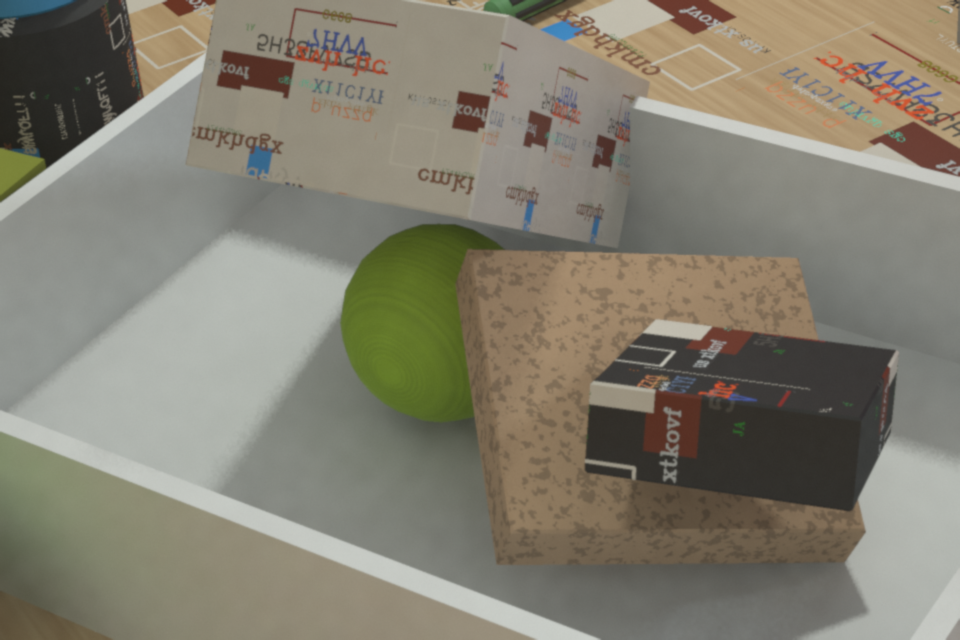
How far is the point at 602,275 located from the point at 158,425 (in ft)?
0.580

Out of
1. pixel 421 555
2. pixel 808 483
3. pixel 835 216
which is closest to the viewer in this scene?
pixel 808 483

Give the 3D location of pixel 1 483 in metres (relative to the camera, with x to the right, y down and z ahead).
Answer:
(-0.151, 0.052, 0.739)

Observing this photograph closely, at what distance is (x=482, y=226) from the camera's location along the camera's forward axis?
925 mm

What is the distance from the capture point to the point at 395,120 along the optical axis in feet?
2.356

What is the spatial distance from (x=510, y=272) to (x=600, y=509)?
0.090 metres

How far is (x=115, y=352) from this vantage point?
0.875 meters

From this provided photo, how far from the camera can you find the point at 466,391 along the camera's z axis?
0.793m

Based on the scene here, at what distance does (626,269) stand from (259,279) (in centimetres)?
18.9

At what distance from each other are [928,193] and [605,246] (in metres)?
0.144

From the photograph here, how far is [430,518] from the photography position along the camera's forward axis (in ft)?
2.573

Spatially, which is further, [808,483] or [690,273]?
[690,273]

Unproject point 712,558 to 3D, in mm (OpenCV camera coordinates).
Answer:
(73, 75, 737)

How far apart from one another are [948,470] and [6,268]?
33.5 cm

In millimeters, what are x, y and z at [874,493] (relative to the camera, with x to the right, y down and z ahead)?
(131, 58, 777)

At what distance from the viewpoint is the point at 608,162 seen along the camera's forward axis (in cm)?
83.9

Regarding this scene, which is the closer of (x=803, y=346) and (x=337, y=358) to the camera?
(x=803, y=346)

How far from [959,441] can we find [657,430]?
0.175 m

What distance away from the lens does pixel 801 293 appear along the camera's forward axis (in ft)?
2.573

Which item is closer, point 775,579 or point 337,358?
point 775,579

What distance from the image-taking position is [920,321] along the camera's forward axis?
83.0 cm

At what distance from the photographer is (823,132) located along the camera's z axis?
0.968 metres

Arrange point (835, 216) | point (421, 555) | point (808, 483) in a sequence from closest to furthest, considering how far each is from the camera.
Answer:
1. point (808, 483)
2. point (421, 555)
3. point (835, 216)
